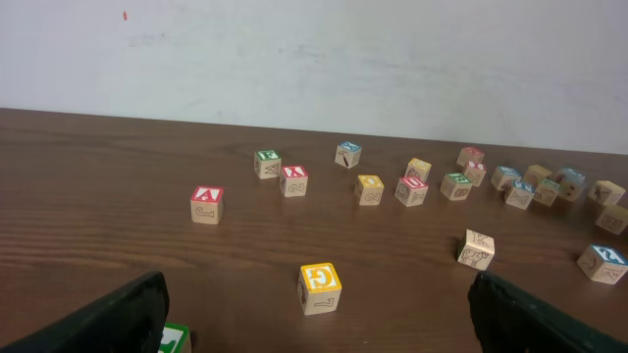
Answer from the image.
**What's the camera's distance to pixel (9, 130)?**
approximately 47.5 centimetres

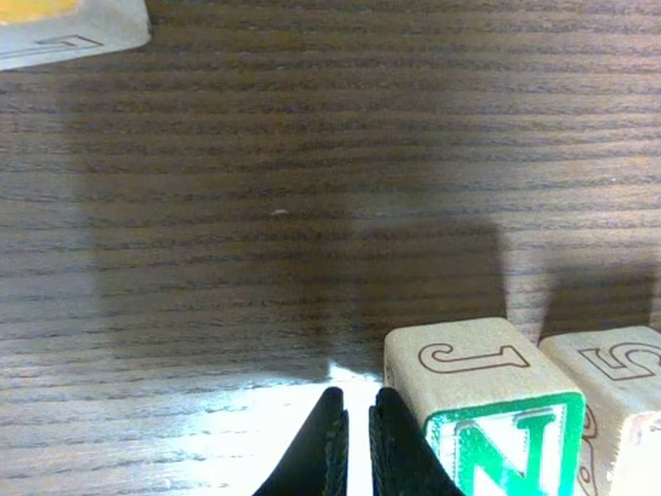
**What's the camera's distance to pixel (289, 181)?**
approximately 9.1 centimetres

